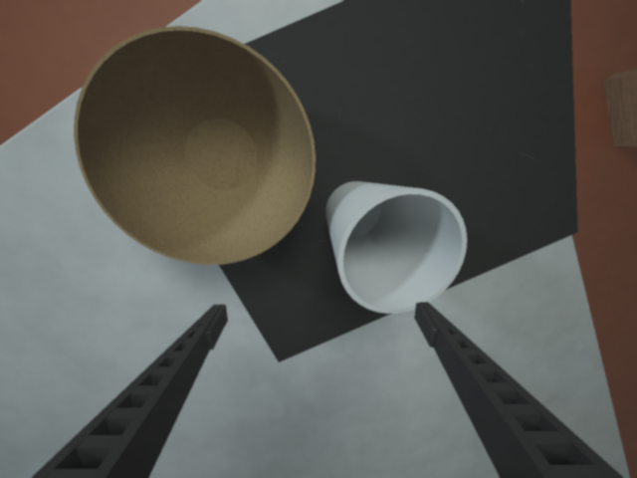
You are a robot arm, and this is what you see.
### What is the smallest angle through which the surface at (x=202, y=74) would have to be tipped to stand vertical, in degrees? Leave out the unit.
38

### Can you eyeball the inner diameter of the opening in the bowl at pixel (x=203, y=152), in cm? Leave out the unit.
13.7

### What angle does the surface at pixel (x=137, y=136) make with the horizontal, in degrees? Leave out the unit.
52

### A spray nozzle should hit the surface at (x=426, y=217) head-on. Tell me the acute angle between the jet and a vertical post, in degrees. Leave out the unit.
84

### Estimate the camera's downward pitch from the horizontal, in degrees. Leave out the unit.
68

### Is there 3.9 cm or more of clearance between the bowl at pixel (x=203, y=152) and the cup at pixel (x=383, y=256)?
No

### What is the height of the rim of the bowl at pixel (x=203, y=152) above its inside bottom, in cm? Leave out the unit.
6.5

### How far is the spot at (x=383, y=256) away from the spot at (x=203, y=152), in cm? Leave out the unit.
17.4

